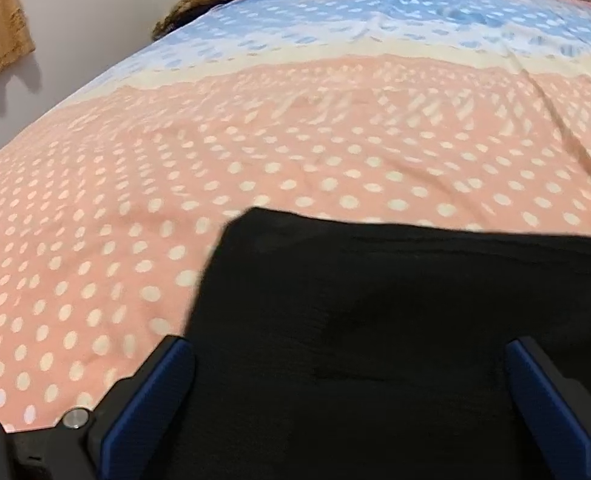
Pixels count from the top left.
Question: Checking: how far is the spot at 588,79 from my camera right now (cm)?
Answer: Close to 27.5 cm.

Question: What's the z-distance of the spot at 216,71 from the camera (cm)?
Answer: Approximately 41.4 cm.

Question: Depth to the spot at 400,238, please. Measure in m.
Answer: 0.130 m or so.

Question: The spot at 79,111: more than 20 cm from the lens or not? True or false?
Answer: True.

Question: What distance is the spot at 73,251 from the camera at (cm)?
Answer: 20.2 cm, roughly.

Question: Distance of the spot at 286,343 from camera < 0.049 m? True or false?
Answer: False.

